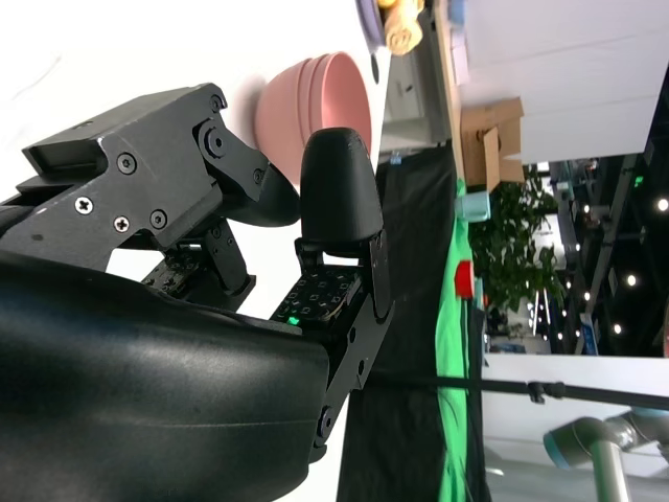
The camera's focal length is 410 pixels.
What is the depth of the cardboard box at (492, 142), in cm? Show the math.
True span ≈ 45.0 cm
Edge pixels: (492, 105), (493, 190)
Span in pixels = √((493 - 492)² + (190 - 105)²) = 85 px
Depth = focal length · true span / span in pixels = 410 · 45.0 / 85 = 217.1 cm
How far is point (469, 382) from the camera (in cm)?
78.2
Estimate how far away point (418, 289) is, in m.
0.972
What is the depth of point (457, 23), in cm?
186.7
